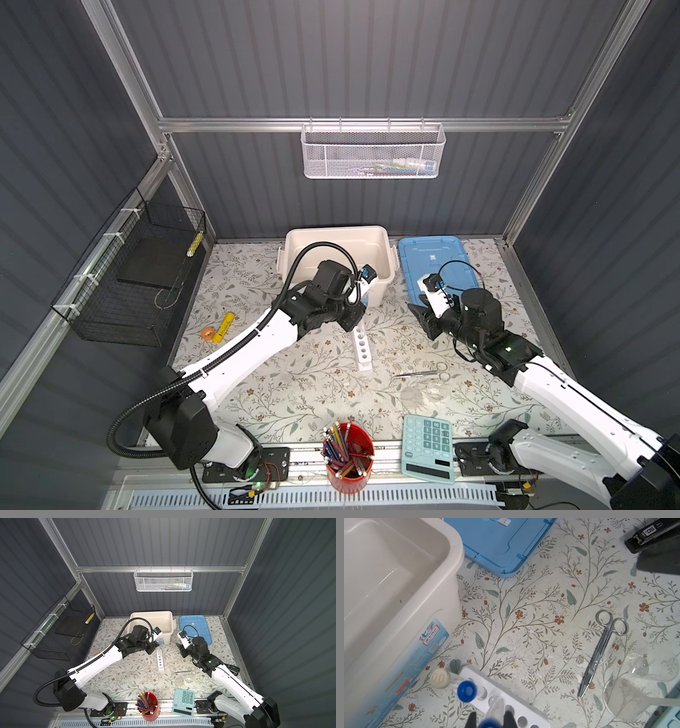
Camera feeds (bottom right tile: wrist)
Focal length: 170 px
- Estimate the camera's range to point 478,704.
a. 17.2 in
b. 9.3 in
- b.
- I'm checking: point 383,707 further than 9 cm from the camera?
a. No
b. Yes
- b.
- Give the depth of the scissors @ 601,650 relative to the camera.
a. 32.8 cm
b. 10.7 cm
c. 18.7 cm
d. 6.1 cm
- a.
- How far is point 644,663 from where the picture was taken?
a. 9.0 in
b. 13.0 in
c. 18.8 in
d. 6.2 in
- b.
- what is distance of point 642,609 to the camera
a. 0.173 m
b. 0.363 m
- b.
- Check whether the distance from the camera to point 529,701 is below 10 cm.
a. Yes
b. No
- b.
